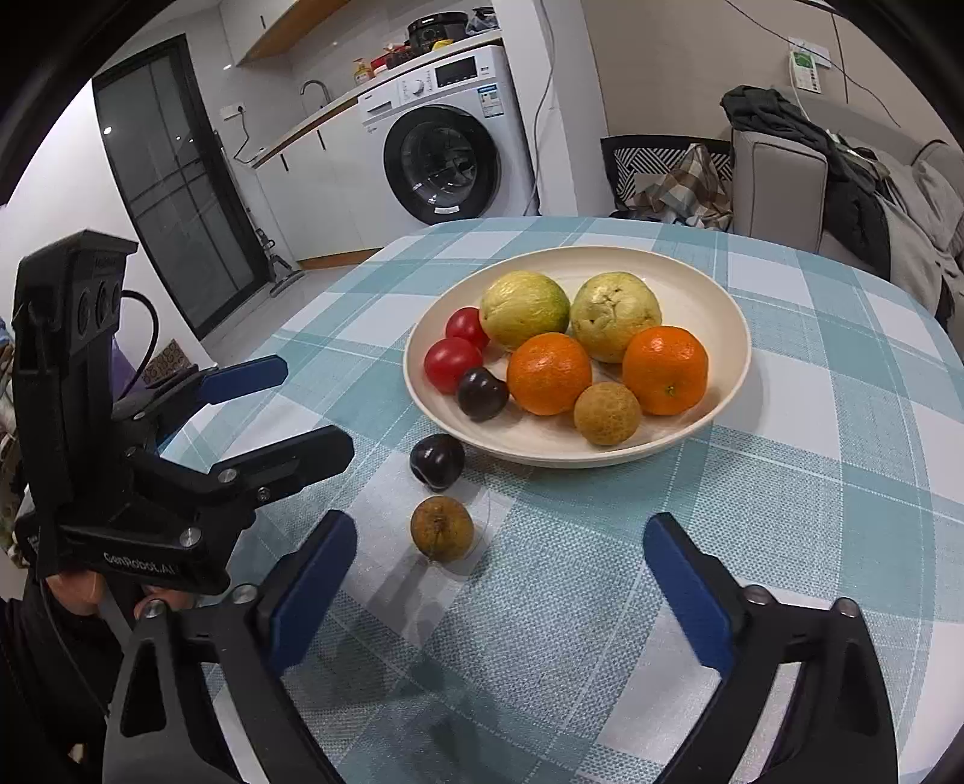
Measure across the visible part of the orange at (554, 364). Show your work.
Actual size ≈ 3.9 cm
Edges: (522, 407), (574, 339)
Size in the image = √((574 − 522)² + (407 − 339)²) = 86 px
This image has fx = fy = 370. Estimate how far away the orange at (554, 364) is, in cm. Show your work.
Depth = focal length × actual size ÷ size in the image = 370 × 3.9 ÷ 86 = 16.8 cm
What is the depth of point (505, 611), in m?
0.126
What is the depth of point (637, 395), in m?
0.157
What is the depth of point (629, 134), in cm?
111.3
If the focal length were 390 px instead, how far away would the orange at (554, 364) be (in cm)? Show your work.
Depth = focal length × actual size ÷ size in the image = 390 × 3.9 ÷ 86 = 17.7 cm
